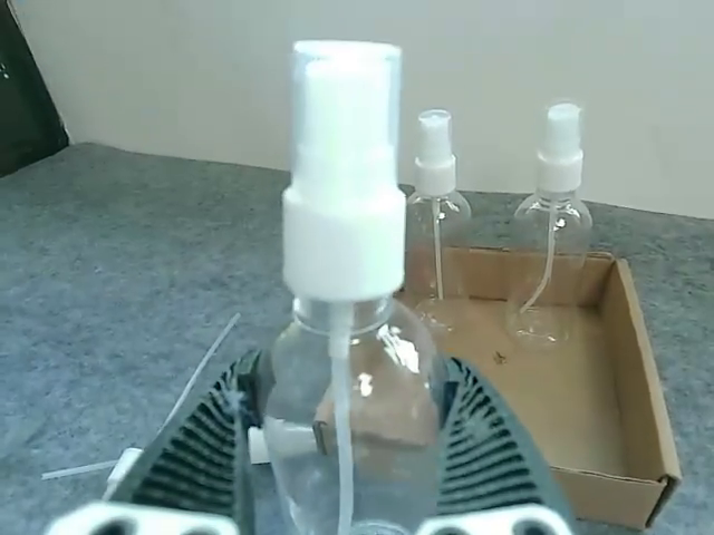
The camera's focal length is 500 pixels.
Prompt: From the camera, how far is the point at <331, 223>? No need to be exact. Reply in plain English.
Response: Looks like 0.08 meters.

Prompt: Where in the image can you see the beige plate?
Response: I can't tell, because I don't see any beige plate.

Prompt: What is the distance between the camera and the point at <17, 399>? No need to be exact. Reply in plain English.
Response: 0.32 meters.

